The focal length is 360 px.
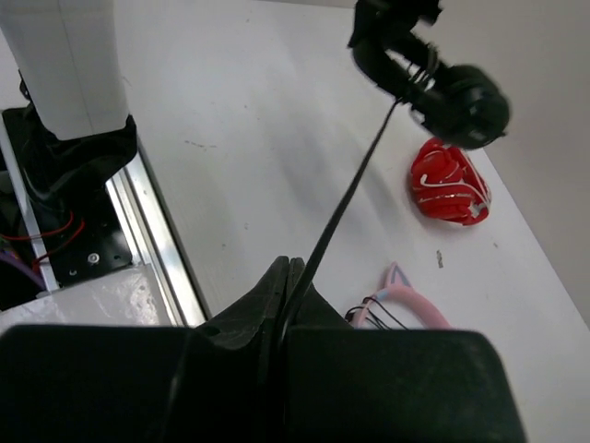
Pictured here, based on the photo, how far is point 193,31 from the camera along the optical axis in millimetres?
547

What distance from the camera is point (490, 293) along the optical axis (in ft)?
2.07

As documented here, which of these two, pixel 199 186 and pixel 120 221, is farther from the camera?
pixel 199 186

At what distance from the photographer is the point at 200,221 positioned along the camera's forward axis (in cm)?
43.9

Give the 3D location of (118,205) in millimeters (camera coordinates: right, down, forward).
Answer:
(-205, -15, 400)

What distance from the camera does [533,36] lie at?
673 millimetres

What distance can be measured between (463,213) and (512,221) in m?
0.24

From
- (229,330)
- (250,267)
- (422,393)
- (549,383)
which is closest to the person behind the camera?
(422,393)

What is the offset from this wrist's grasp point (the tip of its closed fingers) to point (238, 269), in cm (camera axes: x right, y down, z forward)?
(-7.2, 4.1, 28.8)

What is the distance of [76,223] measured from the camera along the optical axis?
367mm

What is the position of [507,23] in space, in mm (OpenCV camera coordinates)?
(401, -383, 701)

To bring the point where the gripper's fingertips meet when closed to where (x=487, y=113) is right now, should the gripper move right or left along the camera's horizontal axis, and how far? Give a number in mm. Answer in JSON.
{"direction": "right", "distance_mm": 197}

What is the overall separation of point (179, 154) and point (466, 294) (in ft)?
1.64

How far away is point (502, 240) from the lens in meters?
0.71

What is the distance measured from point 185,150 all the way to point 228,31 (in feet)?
0.81

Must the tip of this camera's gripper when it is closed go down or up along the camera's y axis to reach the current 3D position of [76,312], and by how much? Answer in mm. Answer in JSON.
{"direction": "down", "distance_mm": 70}

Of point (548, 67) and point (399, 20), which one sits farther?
point (548, 67)

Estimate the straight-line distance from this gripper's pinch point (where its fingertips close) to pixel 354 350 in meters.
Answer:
0.12

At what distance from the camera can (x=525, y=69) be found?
698mm

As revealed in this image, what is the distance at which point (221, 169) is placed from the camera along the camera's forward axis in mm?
480

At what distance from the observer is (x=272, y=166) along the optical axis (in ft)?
1.70

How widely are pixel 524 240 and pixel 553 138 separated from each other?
8.17 inches

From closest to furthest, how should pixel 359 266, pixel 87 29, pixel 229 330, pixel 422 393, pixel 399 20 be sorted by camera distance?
pixel 422 393, pixel 229 330, pixel 87 29, pixel 399 20, pixel 359 266

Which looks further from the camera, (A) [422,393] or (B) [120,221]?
(B) [120,221]

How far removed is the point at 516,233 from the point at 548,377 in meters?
0.27

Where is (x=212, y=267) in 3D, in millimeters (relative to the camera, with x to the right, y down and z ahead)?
(-106, 56, 424)

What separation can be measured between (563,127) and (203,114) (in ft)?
2.14
